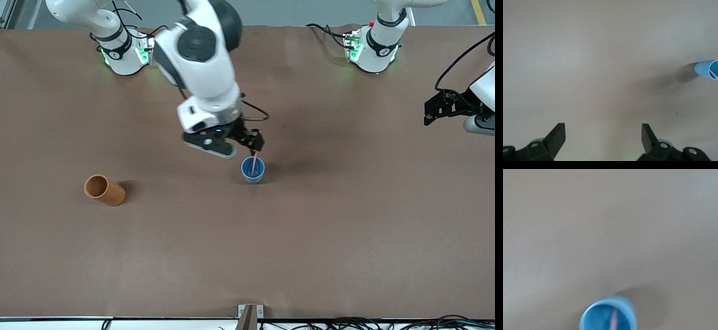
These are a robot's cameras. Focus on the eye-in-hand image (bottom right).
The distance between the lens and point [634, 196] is four hundred seventy millimetres.
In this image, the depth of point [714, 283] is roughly four hundred fifty-two millimetres.
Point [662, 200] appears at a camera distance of four hundred sixty-three millimetres.
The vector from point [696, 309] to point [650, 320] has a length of eighty-three millimetres.
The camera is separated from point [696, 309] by four hundred fifty-seven millimetres.
